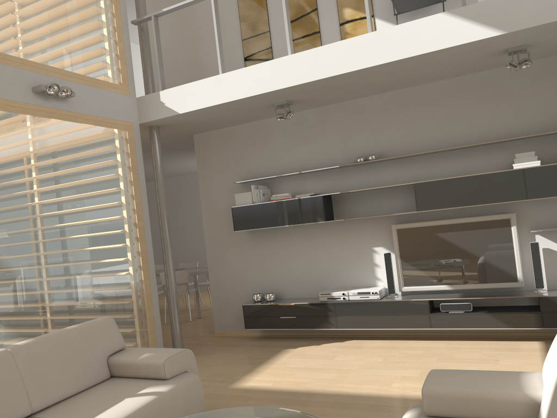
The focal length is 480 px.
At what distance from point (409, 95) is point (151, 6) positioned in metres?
3.88

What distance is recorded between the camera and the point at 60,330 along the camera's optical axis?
3.39 metres

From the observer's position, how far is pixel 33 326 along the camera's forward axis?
404cm

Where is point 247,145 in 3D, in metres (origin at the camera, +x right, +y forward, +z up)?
(-0.40, 6.13, 0.81)

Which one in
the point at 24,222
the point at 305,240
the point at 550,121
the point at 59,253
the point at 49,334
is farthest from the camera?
the point at 305,240

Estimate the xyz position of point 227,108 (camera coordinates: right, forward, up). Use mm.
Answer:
(-550, 5214, 1091)

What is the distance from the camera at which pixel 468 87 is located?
4.97m

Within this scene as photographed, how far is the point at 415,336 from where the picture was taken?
207 inches

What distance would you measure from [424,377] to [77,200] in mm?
3505

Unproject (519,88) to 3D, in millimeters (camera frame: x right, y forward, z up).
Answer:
(2380, 4769, 1191)

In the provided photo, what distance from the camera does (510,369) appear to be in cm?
397

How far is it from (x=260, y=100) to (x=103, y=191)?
6.11ft

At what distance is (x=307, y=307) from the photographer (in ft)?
18.1

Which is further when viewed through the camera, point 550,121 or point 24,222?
point 550,121

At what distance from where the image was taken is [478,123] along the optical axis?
4.94 meters

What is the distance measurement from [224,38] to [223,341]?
3.86 meters

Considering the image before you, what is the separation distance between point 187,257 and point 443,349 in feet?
24.8

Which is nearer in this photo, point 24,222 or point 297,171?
point 24,222

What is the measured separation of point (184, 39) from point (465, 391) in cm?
571

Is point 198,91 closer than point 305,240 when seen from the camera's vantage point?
Yes

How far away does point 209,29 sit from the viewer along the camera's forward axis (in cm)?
633

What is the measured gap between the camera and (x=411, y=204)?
526 centimetres

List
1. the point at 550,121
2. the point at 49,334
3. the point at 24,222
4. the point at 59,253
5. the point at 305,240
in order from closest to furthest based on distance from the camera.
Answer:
1. the point at 49,334
2. the point at 24,222
3. the point at 59,253
4. the point at 550,121
5. the point at 305,240
